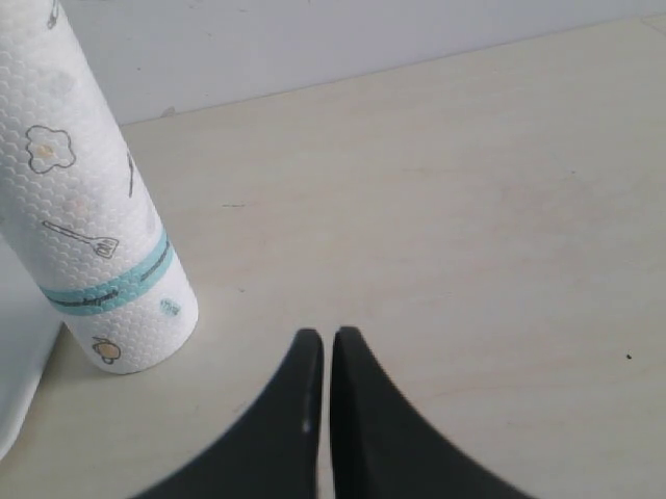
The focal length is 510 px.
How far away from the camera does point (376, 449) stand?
2.76 inches

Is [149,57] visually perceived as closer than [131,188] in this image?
No

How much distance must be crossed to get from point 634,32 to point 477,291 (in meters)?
0.436

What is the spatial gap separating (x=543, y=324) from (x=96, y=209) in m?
0.259

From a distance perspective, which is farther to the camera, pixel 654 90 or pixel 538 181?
pixel 654 90

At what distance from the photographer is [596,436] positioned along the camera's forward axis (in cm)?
24.6

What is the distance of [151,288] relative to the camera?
0.314 m

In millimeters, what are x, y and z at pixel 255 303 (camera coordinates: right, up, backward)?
(-54, -53, -364)

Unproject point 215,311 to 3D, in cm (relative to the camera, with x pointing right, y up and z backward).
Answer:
(-8.2, -5.9, -36.6)

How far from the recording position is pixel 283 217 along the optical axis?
44.0 cm

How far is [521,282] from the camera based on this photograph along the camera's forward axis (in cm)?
32.9

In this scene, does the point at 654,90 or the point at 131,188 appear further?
the point at 654,90

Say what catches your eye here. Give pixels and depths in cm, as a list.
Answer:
- roll (88, 208): 27.3 cm

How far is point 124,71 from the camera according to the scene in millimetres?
636

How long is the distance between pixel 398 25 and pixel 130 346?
47.2 cm

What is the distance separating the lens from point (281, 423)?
0.253 feet

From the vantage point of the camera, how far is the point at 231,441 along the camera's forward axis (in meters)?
0.072

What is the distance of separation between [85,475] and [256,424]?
0.267 m
